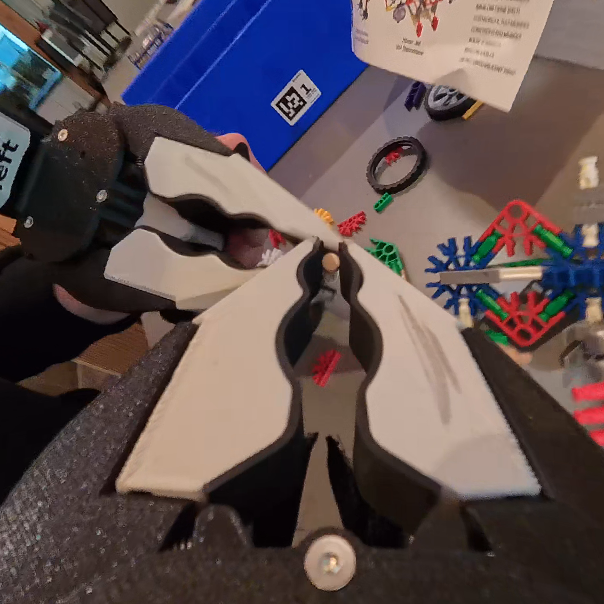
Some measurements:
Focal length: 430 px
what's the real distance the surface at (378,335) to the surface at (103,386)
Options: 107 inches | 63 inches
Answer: 107 inches
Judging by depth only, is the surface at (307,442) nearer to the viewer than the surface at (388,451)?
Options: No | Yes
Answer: No
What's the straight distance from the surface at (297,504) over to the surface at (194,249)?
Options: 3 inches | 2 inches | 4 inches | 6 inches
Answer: 6 inches
